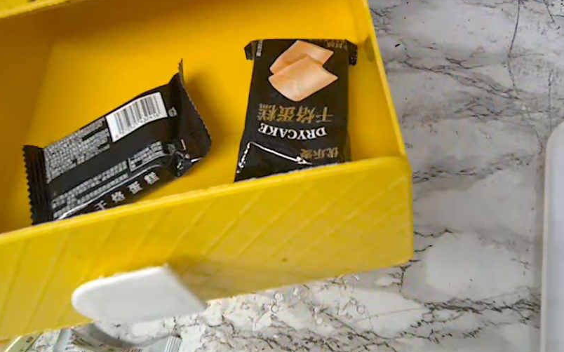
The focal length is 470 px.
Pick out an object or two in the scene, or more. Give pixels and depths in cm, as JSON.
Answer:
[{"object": "pulled-out top drawer", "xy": [160, 237], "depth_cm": 14.4}]

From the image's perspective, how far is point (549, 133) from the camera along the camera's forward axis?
35.1 centimetres

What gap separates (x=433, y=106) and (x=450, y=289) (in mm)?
149

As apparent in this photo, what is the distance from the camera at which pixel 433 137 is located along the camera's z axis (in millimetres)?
377

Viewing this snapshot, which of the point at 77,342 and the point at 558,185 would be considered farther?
the point at 77,342

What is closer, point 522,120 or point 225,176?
point 225,176

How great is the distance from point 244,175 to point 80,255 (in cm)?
6.6

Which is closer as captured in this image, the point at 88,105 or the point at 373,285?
the point at 88,105

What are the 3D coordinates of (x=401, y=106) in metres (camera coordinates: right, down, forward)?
(0.105, -0.057, 0.402)

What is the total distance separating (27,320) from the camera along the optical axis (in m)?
0.182

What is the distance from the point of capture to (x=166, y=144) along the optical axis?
0.210 meters

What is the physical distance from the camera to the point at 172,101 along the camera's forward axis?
0.712 ft

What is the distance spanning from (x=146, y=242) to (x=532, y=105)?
0.338m

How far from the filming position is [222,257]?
158 millimetres

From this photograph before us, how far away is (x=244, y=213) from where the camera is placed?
136 mm

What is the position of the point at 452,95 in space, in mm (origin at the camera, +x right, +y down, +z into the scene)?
(147, -65, 393)

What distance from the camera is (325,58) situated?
0.679ft

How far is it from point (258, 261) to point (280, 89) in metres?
0.074
